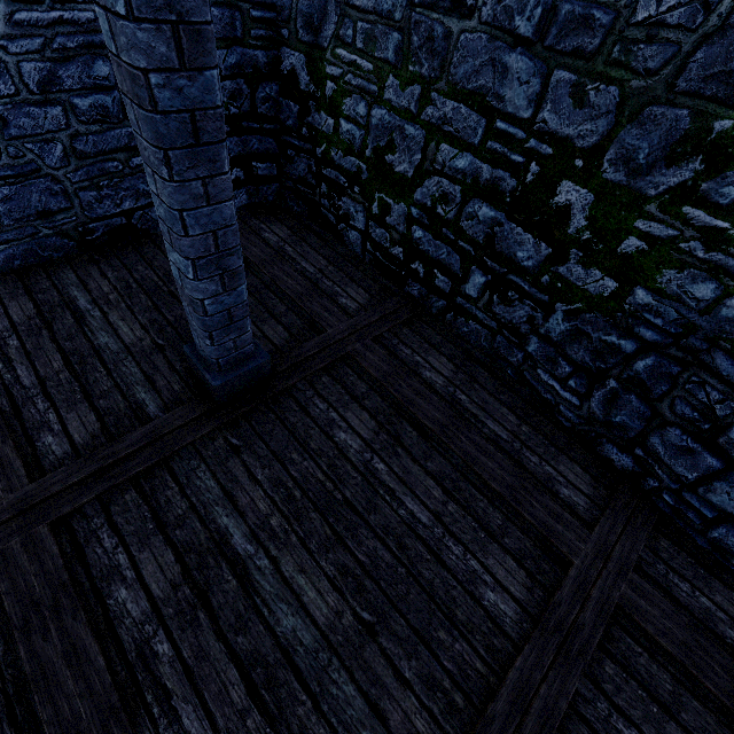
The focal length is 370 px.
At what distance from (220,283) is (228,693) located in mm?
2448

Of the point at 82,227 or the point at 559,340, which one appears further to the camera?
the point at 82,227

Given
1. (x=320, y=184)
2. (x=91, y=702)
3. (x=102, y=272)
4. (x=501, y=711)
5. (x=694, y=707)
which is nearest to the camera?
(x=91, y=702)

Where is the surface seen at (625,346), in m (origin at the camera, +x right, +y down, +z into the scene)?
(2.09, -0.16, 2.97)

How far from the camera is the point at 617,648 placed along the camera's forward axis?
251 cm

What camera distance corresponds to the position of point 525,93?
2.76 m

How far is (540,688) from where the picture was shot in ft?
7.51

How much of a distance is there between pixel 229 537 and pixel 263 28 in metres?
5.08

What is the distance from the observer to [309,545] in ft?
8.67

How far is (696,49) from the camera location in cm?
207

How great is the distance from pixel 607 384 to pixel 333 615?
2.86 metres

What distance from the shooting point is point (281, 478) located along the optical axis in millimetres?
2924

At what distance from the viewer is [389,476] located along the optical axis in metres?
3.07

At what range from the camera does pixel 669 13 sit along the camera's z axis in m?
2.08

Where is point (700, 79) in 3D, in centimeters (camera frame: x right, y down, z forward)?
(191, -165, 211)

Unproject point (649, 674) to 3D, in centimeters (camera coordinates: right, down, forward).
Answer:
(188, 205, 244)

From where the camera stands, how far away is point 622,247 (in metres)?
2.75

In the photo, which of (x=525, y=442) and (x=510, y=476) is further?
(x=525, y=442)

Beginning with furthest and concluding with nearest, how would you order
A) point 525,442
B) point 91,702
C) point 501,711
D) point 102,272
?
point 102,272 → point 525,442 → point 501,711 → point 91,702

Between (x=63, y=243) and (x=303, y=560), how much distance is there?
4.29 metres

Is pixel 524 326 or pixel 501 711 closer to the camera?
pixel 501 711

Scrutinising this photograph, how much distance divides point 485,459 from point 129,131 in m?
4.89

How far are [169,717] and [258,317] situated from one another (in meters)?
3.17
